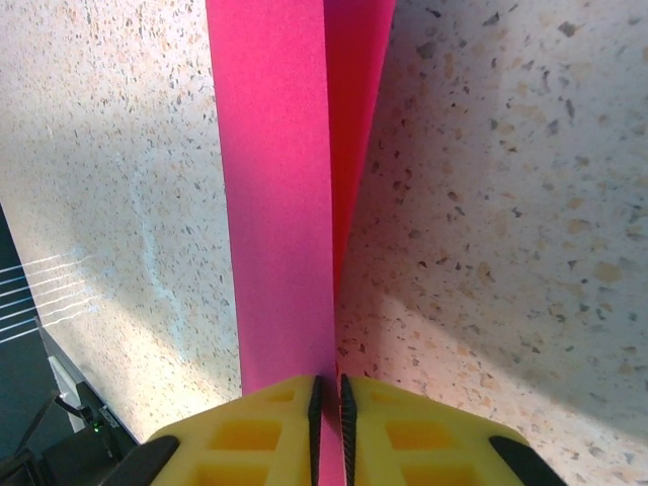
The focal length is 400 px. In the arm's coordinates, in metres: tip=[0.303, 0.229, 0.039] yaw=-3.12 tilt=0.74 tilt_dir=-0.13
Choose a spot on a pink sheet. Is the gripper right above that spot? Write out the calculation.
Pink sheet: pixel (298, 65)
Spot straight below the gripper: (405, 336)
Error right in the image ~ -0.004 m
Error up in the image ~ 0.070 m
Image right, in the arm's axes = (cos(yaw), sin(yaw)) = (cos(-3.12), sin(-3.12)) = (-1.000, -0.022)
Image up, in the arm's axes = (-sin(yaw), cos(yaw)) = (0.022, -1.000)
Move = error right * image right + error up * image up = -0.004 * (-1.000, -0.022) + 0.070 * (0.022, -1.000) = (0.006, -0.070) m
Target = tip + move = (0.303, 0.229) + (0.006, -0.070) = (0.309, 0.159) m
Length of the move = sqrt(0.006**2 + (-0.070)**2) = 0.070 m
Lined up (within 0.02 m)? 0.070 >= 0.02, so no
